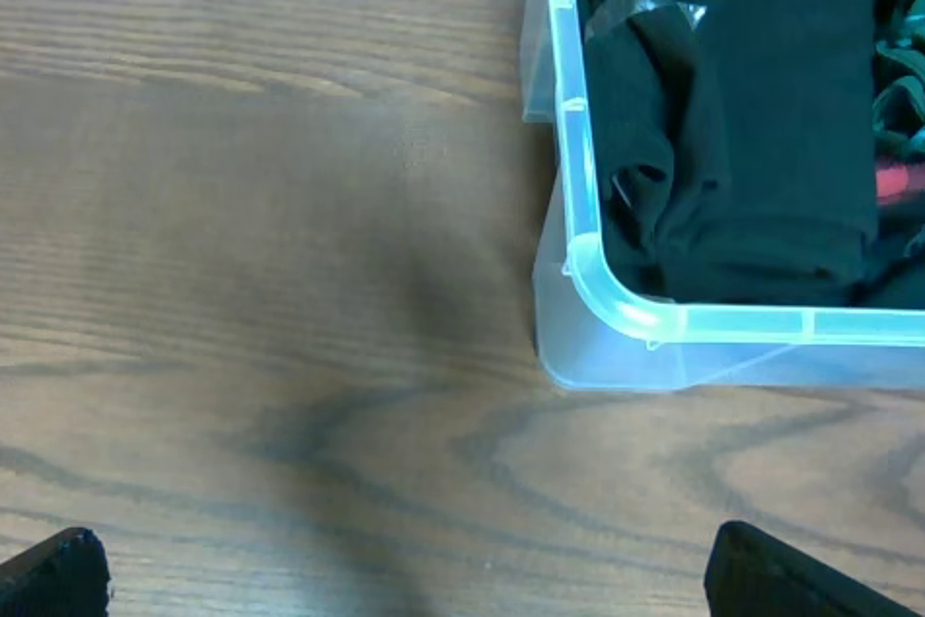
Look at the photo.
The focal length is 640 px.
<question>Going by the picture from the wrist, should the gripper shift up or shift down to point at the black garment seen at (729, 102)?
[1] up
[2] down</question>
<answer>[1]</answer>
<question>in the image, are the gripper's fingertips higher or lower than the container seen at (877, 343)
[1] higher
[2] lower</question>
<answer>[2]</answer>
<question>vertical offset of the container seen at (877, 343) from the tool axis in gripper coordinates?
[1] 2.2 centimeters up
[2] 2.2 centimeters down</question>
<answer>[2]</answer>
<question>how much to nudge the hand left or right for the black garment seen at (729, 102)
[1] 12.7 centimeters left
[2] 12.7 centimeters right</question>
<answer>[2]</answer>
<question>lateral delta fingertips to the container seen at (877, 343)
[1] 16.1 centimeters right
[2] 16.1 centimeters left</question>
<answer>[1]</answer>
